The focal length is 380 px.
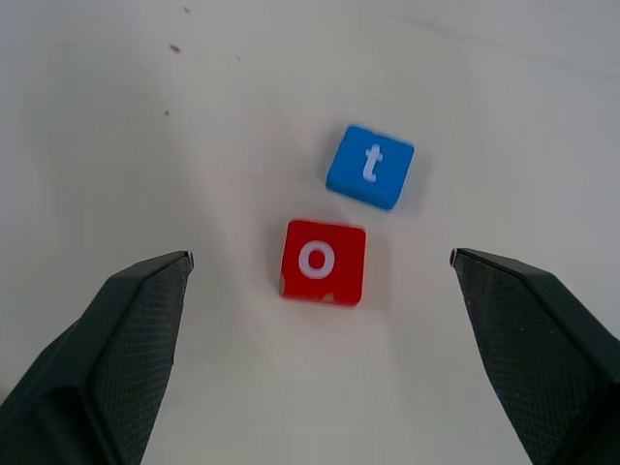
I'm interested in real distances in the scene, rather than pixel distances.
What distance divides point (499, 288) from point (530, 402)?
2.3 centimetres

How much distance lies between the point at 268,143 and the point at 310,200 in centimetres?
3.5

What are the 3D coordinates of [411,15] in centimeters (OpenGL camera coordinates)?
(5.9, 11.9, -20.8)

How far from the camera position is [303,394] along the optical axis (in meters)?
0.139

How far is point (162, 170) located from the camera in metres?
0.172

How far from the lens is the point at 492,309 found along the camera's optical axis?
0.277 ft

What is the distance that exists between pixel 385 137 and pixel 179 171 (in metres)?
0.093

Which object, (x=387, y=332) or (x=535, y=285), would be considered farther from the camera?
(x=387, y=332)

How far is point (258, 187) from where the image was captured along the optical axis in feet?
0.560

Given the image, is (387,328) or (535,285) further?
(387,328)

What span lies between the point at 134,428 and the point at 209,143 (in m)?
0.135

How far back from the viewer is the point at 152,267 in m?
0.083

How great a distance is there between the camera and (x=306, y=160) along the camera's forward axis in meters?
0.176

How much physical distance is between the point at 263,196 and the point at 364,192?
44mm

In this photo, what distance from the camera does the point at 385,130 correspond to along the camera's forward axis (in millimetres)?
183

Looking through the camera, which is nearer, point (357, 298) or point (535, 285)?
point (535, 285)

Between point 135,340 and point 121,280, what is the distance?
1.3cm

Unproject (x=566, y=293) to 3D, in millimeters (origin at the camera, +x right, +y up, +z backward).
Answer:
(49, -11, -71)

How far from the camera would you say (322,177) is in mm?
173

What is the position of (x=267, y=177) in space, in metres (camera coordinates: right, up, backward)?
(-0.017, 0.025, -0.172)

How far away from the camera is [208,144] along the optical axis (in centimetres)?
17.8
